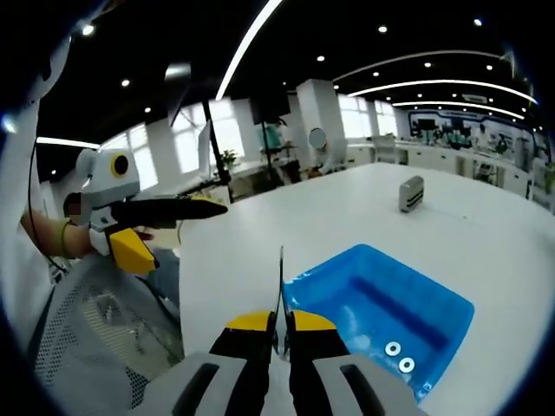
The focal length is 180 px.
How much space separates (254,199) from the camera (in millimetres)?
707

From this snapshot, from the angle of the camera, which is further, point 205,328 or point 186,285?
point 186,285

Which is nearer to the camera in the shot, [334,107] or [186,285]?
[186,285]

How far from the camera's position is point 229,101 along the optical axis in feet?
11.48

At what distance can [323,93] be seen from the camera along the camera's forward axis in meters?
3.20

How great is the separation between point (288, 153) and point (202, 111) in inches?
109.09

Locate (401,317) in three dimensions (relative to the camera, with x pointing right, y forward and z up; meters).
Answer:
(0.133, 0.148, -0.105)

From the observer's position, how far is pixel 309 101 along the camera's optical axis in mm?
3384

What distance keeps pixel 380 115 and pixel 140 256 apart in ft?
23.45

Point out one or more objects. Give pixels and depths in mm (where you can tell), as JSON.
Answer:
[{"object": "tweezers", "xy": [281, 277]}, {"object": "container", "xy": [381, 304], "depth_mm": 175}]

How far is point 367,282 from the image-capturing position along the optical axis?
206 millimetres

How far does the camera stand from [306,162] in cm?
439.3

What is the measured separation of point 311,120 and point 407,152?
90.02 inches

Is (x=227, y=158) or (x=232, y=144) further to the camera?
(x=232, y=144)

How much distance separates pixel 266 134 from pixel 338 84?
148.44 inches

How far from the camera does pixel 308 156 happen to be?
4364 millimetres

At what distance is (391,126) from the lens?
520.2 cm

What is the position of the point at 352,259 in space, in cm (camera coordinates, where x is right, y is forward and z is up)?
(8.9, 21.0, -4.6)
